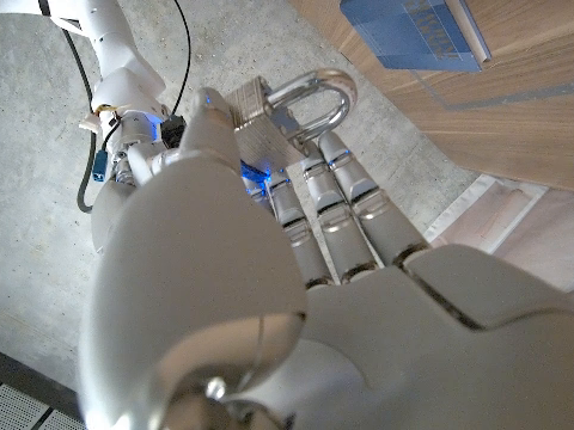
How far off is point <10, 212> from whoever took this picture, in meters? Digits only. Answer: 0.893
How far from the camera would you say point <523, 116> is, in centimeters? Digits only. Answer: 46.7
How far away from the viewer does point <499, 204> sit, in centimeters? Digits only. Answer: 70.3
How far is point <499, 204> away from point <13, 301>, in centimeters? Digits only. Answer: 165.1
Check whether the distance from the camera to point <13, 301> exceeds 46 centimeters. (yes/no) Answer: yes
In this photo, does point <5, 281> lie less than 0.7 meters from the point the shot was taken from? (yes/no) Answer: no
